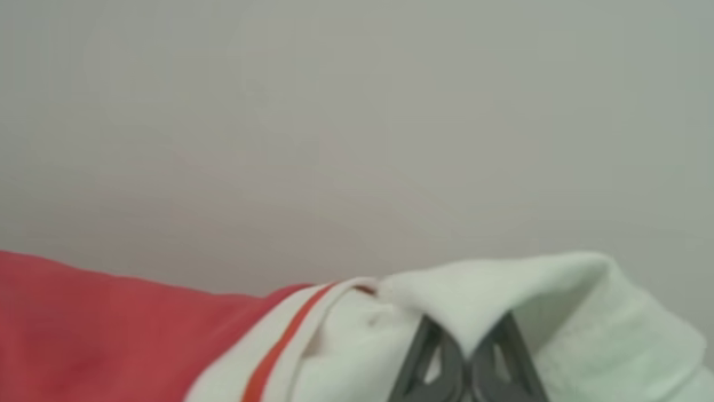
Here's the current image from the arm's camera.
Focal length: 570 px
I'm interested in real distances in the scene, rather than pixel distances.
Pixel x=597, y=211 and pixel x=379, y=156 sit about 13 cm from each other.
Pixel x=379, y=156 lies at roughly 32 cm from the camera.
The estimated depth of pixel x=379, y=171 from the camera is 33 cm.
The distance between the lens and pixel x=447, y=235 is 33 cm.
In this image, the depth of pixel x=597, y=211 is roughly 30 cm.
